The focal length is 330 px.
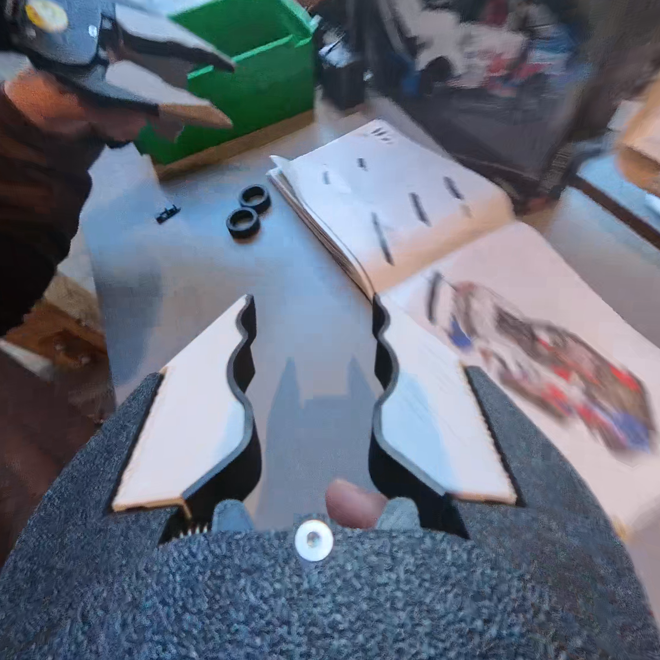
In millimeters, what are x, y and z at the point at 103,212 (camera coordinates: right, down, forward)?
(-339, -174, 470)

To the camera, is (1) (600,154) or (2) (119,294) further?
(1) (600,154)

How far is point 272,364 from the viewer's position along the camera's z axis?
0.340 metres

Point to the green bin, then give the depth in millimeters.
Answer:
(260,62), 443 millimeters

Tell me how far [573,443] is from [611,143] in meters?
0.399

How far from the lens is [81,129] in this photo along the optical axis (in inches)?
11.68

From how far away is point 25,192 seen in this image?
315mm

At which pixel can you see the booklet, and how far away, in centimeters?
[390,210], 38.4 centimeters

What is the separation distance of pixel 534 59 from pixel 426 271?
203 millimetres

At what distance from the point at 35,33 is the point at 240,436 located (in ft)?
1.155

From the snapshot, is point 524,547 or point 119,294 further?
point 119,294

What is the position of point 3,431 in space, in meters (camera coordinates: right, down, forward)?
(-0.280, 0.086, 0.266)

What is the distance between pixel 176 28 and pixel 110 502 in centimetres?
39.4

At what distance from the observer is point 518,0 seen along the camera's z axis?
292 millimetres

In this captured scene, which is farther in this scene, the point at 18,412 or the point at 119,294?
the point at 119,294

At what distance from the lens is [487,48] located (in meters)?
0.339

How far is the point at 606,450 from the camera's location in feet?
0.915

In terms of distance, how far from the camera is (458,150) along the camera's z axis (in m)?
0.438

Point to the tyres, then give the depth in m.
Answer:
[248, 210], 0.424 m

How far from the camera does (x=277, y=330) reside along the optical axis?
0.357 metres
